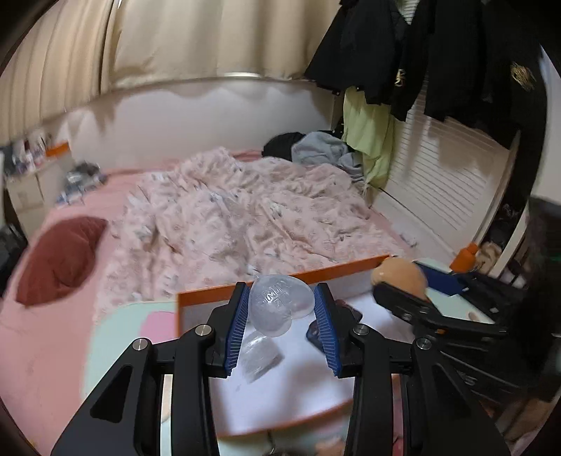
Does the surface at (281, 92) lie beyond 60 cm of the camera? Yes
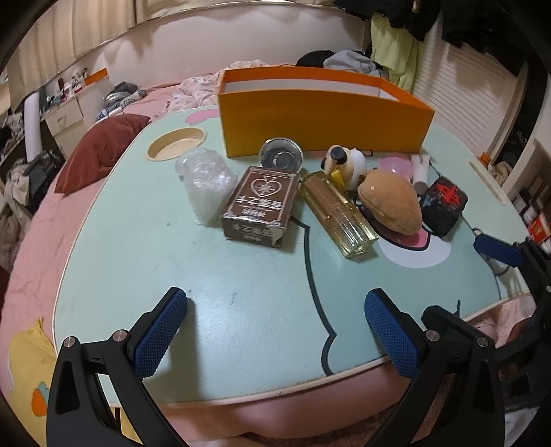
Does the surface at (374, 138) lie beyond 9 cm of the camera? Yes
